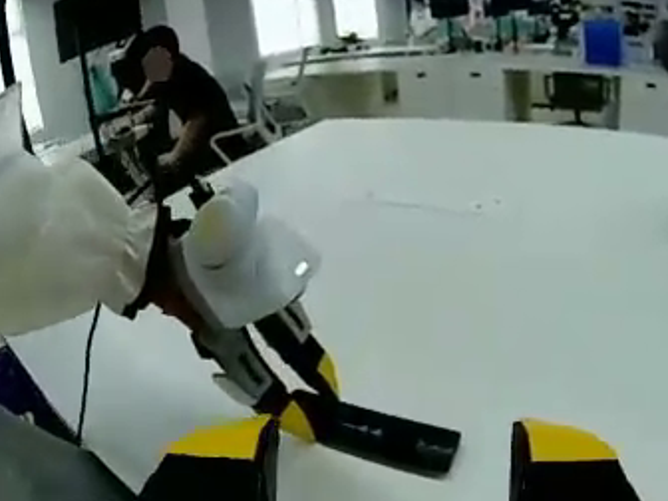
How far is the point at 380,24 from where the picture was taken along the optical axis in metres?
5.00

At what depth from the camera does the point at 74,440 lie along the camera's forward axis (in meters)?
0.34

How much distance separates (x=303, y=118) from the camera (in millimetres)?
2890

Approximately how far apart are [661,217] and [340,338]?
0.52 m

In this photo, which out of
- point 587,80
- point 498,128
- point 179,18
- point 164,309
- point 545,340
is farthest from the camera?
point 179,18

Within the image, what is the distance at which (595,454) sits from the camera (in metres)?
0.08

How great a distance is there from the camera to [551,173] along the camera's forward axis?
28.17 inches

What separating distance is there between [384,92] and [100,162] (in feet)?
7.33

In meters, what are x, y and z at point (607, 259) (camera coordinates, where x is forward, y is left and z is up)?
(0.454, -0.346, -0.017)

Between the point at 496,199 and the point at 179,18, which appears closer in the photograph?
the point at 496,199

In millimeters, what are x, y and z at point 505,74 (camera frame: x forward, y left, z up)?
(2398, -1104, 1150)

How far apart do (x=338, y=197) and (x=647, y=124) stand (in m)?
2.32

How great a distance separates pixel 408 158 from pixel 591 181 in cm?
40.0

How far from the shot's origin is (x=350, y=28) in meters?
5.02

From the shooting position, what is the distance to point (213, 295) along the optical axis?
0.769ft

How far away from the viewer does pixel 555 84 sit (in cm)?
292.8

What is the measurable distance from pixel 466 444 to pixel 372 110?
130.74 inches

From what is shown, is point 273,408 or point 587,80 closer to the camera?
point 273,408

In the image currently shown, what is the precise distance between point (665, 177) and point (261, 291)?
79.2cm

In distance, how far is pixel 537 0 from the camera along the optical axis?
13.075 feet

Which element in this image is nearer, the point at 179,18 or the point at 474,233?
the point at 474,233

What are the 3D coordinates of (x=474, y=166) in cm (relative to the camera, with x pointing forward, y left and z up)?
(80.4, -28.2, 17.0)

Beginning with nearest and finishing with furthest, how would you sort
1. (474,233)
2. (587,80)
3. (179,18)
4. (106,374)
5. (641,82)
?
(106,374), (474,233), (641,82), (587,80), (179,18)
